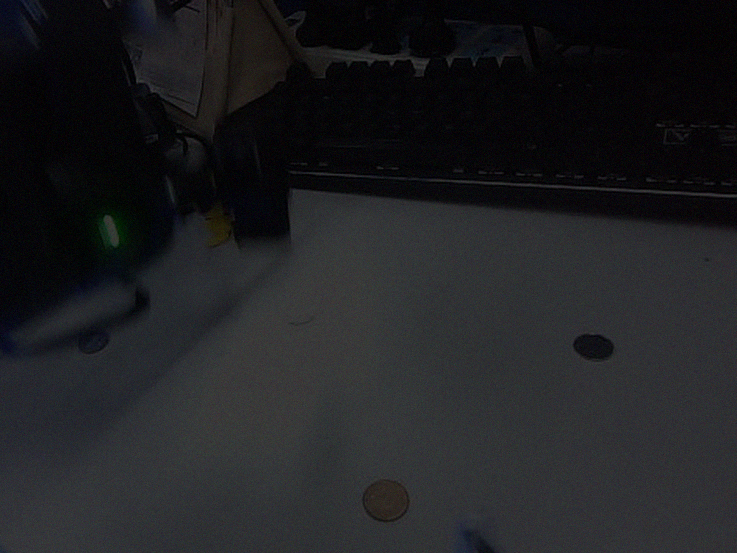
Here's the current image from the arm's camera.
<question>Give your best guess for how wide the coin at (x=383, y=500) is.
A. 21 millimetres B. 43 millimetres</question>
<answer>A.</answer>
